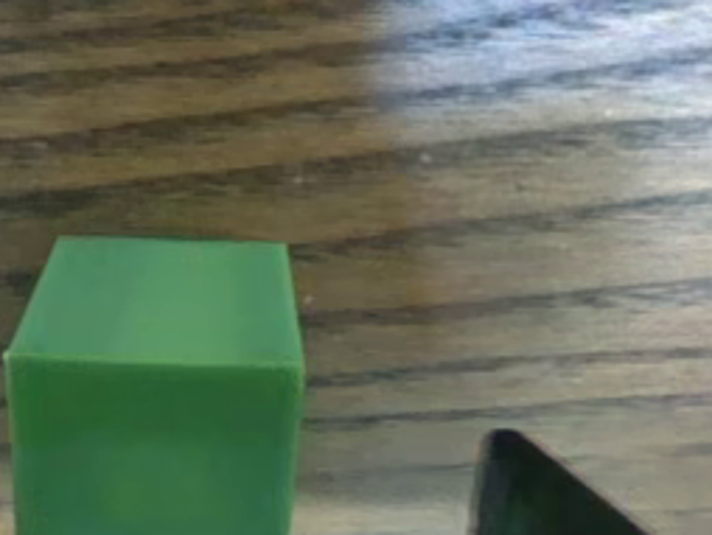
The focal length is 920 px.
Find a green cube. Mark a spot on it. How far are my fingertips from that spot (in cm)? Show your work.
Where the fingertips would meet: pixel (225, 477), depth ≈ 9.9 cm
Green cube: pixel (155, 354), depth ≈ 8.0 cm
Forward = object depth − fingertip depth = 8.0 − 9.9 = -1.9 cm
Right of the fingertips ≈ -0.6 cm
Down from the fingertips ≈ -1.7 cm
Straight-line distance = √(forward² + right² + down²) = √((-1.9)² + (-0.6)² + (-1.7)²) = 2.6 cm
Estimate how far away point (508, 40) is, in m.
0.096
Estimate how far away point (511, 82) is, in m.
0.098
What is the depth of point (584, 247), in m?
0.104
